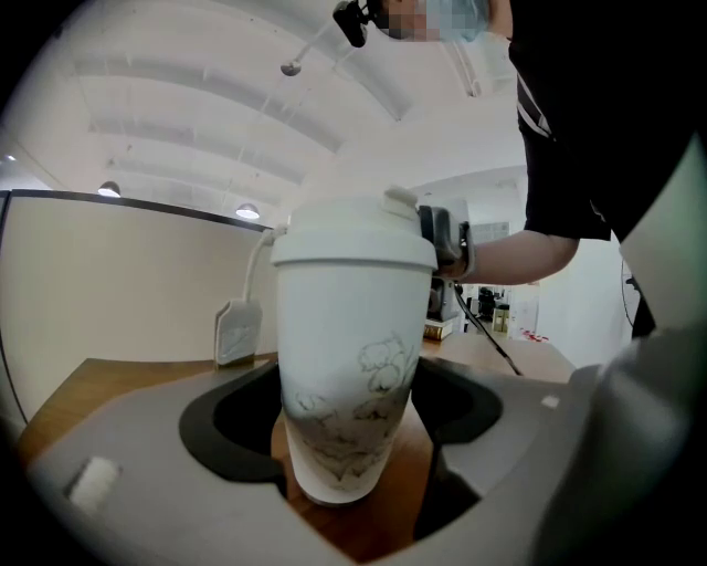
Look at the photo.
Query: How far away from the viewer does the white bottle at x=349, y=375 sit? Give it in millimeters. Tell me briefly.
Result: The white bottle at x=349, y=375 has a depth from the camera of 53 mm.
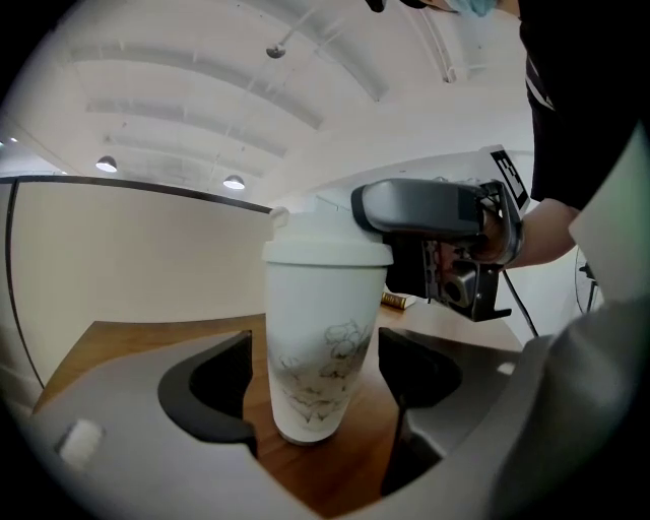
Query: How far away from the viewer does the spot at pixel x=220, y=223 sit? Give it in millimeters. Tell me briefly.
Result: The spot at pixel x=220, y=223 has a depth from the camera of 295 mm.
